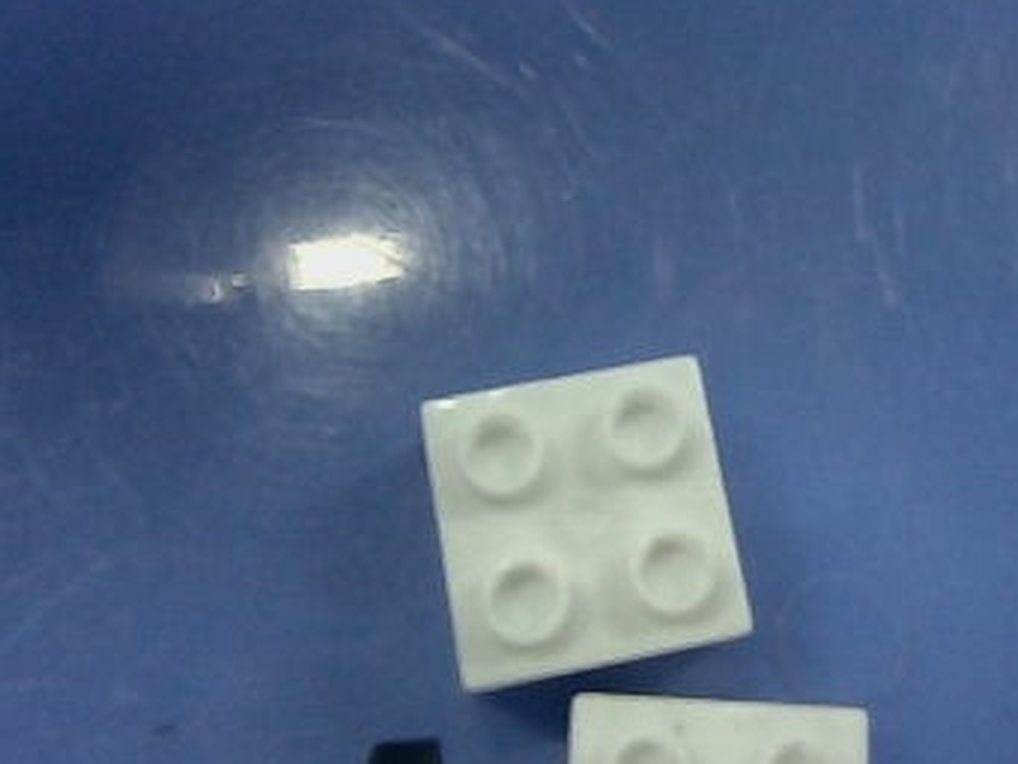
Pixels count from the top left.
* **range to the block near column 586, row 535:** 15.3 cm
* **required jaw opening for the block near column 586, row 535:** 3.1 cm
